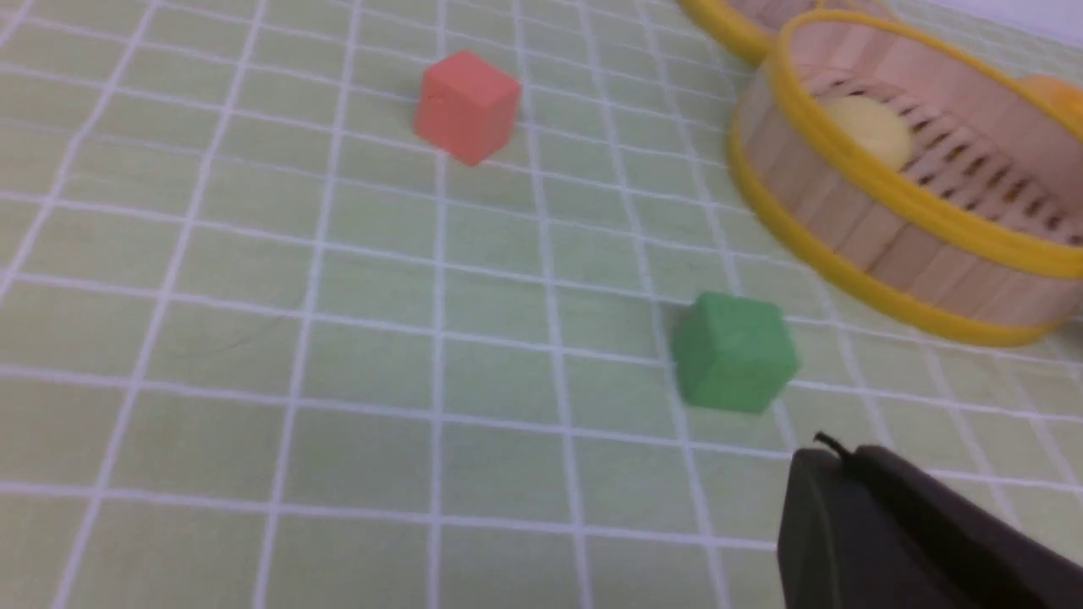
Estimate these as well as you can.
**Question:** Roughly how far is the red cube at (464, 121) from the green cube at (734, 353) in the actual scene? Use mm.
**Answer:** about 168 mm

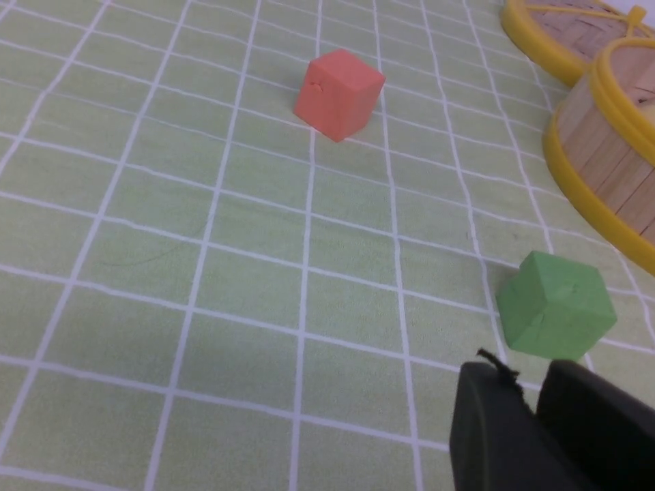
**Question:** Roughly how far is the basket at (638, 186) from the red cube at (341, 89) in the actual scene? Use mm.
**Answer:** about 183 mm

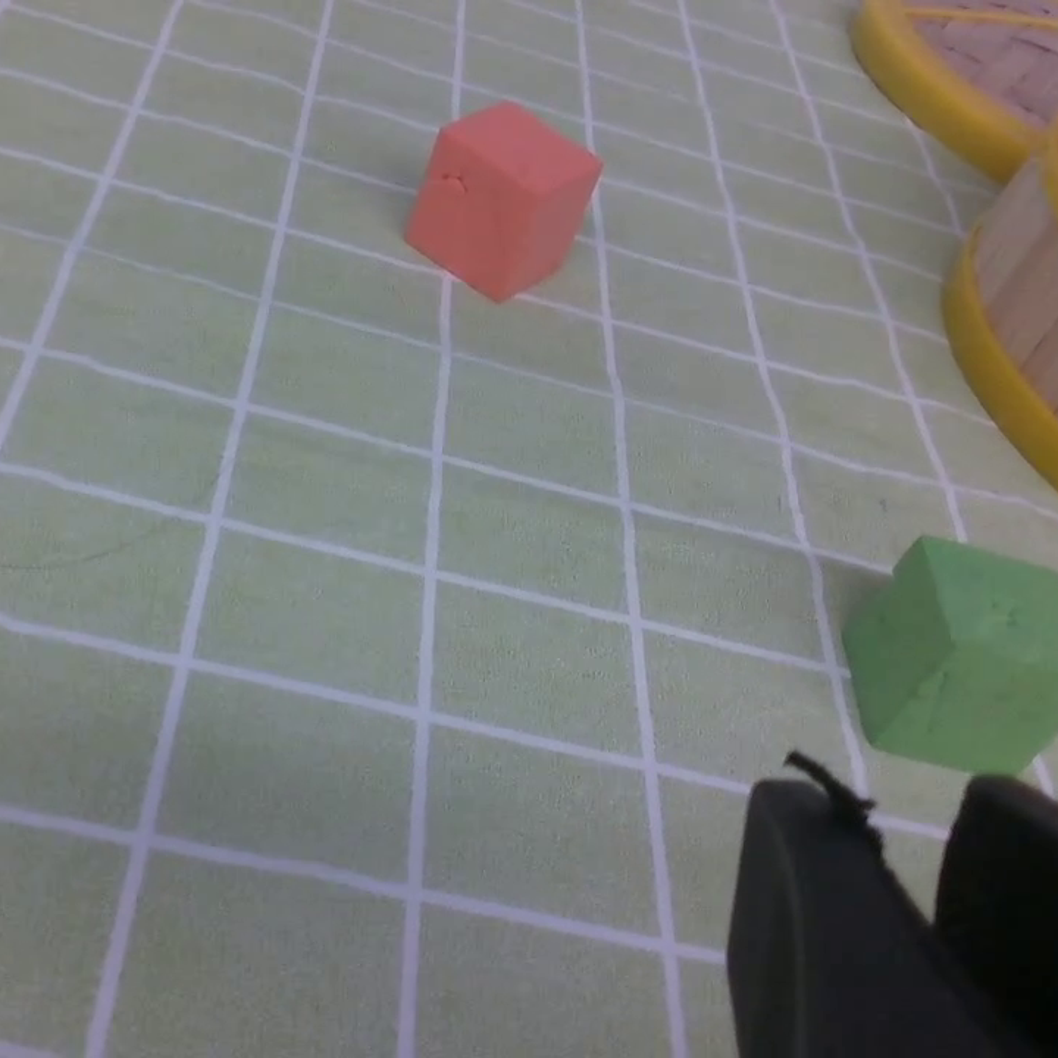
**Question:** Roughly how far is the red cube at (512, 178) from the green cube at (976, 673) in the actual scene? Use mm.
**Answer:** about 169 mm

